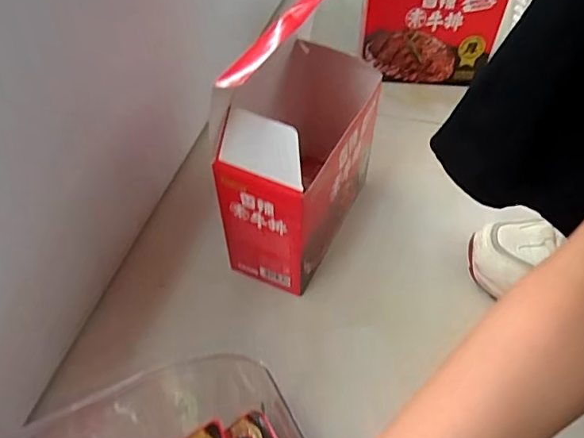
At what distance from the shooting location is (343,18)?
96.1 centimetres

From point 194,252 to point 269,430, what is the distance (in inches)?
8.73

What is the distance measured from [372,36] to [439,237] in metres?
0.29

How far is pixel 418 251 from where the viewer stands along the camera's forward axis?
21.60 inches

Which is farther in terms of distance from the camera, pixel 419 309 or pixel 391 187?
pixel 391 187

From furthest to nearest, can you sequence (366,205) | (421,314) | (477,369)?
1. (366,205)
2. (421,314)
3. (477,369)

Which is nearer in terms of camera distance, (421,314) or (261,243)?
(261,243)

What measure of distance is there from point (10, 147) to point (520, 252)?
0.48 meters

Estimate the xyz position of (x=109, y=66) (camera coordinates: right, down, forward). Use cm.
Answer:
(-23.0, -19.3, 67.7)

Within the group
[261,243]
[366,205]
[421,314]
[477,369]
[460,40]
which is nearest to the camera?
[477,369]

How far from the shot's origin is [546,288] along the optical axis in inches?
9.73

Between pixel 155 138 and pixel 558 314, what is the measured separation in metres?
0.63

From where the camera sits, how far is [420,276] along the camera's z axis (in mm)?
535

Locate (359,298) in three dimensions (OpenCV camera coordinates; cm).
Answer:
(7.4, 8.7, 53.1)

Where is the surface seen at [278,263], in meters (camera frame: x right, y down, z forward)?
(-0.012, 0.041, 0.466)

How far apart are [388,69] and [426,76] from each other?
0.182 feet

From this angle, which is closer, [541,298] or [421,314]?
[541,298]

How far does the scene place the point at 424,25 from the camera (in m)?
0.64

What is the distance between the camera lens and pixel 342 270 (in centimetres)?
54.7

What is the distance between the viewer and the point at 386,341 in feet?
1.65

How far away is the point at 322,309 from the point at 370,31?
373mm

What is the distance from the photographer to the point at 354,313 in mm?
523

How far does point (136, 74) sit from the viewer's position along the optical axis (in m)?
0.70
